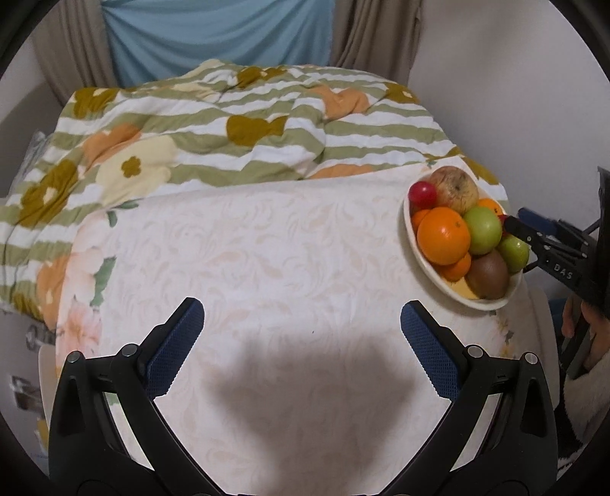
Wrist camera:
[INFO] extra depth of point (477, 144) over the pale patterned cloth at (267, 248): 465 mm
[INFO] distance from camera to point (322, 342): 197 mm
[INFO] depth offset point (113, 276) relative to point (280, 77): -610 mm
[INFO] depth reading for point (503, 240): 208 mm
